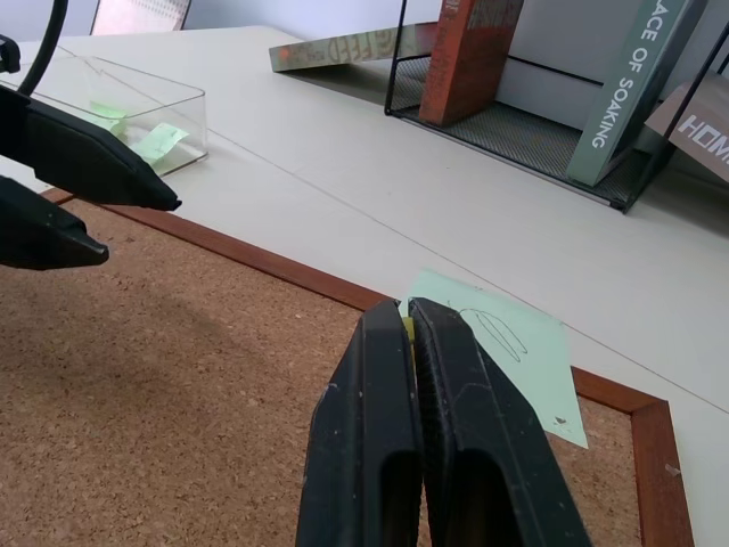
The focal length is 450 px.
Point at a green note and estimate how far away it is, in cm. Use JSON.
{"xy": [500, 343], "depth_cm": 23.5}
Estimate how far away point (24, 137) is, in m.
0.176
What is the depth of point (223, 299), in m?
0.237
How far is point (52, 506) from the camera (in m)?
0.147
